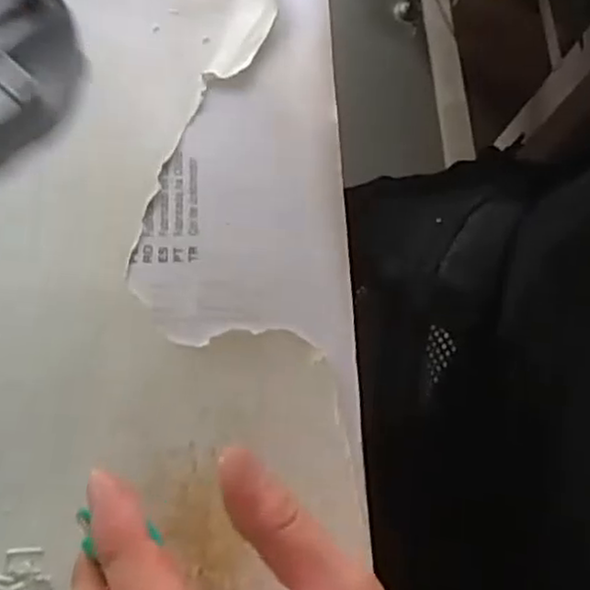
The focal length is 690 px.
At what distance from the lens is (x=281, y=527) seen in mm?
240

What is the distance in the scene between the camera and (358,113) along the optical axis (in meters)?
1.419

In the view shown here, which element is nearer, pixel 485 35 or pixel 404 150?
pixel 485 35

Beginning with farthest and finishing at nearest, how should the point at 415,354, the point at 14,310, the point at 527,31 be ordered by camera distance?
the point at 527,31
the point at 415,354
the point at 14,310

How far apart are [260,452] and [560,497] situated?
6.11 inches

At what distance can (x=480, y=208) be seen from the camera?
429mm

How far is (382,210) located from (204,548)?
0.738 ft

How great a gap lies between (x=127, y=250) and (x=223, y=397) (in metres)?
0.082

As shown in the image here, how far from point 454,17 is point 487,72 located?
104mm

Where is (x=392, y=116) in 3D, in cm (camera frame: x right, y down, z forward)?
(20.2, -37.0, 141.6)

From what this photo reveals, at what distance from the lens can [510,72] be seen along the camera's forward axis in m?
1.074

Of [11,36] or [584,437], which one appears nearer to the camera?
[11,36]

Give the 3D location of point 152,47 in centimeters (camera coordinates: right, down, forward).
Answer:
(-7.6, -13.1, 35.1)

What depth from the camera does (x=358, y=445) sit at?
0.312 metres

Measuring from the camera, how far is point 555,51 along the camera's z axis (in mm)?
688

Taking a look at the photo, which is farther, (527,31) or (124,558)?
(527,31)

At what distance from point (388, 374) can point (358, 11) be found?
111.2 centimetres

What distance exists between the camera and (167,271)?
0.325 metres

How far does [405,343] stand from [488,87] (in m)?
0.821

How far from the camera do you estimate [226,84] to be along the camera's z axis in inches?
13.70

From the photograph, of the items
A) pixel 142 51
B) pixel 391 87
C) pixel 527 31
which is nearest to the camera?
pixel 142 51

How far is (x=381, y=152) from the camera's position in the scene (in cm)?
143.6

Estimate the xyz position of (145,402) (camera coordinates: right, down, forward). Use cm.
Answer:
(-6.6, 4.7, 31.1)
